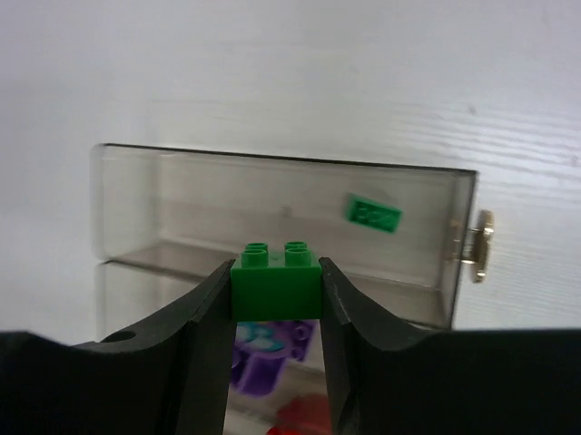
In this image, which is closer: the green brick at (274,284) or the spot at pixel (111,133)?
That would be the green brick at (274,284).
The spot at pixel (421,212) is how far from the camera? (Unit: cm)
Around 22.3 cm.
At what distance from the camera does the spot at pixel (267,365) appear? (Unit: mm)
Somewhere near 221 mm.
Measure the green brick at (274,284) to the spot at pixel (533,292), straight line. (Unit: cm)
~17.1 cm
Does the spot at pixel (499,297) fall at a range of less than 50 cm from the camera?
Yes
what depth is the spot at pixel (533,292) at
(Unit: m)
It's roughly 0.209 m from the lens.
